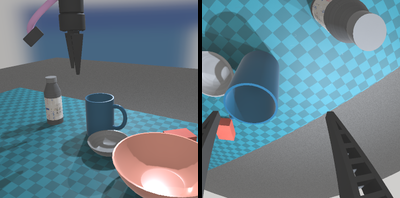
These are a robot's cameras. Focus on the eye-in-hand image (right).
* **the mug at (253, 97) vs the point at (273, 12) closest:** The point at (273, 12)
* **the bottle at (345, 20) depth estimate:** 10.7 cm
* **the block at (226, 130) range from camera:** 32.0 cm
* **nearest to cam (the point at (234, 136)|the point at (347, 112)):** The point at (234, 136)
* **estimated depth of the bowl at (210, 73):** 24.1 cm
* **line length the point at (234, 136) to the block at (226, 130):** 4.0 cm
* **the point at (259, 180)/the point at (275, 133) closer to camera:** The point at (275, 133)
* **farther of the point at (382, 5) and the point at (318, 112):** The point at (318, 112)
